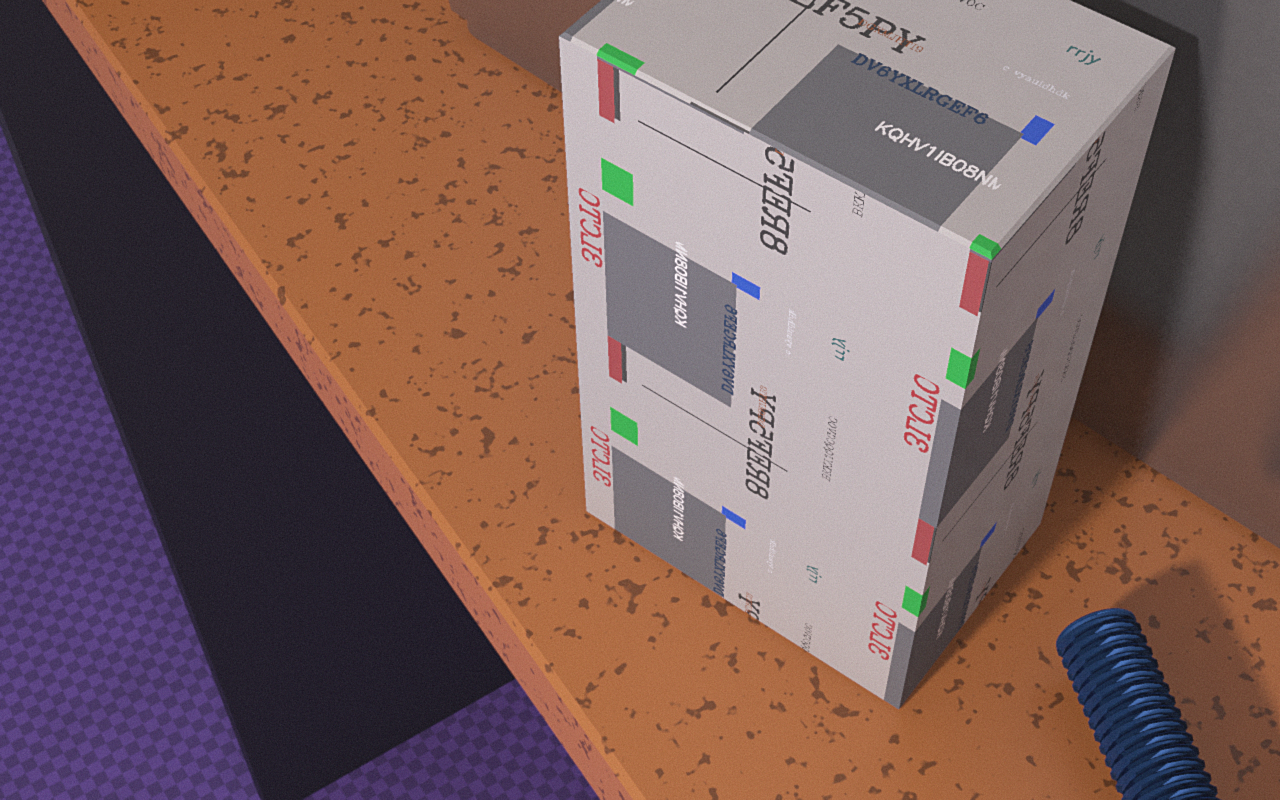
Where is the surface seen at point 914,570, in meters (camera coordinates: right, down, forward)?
(0.057, 0.036, 0.390)

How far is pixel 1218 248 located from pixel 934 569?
90mm

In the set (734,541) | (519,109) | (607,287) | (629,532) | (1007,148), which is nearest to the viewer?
(1007,148)

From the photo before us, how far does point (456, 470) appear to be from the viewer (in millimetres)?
478

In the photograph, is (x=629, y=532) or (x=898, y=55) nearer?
(x=898, y=55)

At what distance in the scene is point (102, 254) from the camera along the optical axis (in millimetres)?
886

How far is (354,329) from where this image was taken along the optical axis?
0.51 metres

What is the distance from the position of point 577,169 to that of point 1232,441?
175 mm

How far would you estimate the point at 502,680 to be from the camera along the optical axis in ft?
4.60

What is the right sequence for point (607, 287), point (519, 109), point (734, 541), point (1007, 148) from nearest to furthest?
point (1007, 148), point (607, 287), point (734, 541), point (519, 109)

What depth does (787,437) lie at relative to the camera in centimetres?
38.7

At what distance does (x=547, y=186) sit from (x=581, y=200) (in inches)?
6.46

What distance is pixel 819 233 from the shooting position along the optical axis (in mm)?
336

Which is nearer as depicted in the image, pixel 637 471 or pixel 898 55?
pixel 898 55

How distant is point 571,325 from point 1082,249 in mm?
181

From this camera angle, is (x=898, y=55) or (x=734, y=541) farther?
(x=734, y=541)

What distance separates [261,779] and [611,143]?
102.7 cm

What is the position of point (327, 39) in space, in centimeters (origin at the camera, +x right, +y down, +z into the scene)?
(-9.7, -11.2, 58.0)

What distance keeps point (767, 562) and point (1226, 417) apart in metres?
0.11

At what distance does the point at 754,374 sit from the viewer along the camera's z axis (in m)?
0.38

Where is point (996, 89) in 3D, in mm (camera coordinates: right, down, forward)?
(64, -56, 335)

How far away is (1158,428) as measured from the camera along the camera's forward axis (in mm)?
459

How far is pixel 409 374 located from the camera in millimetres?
498
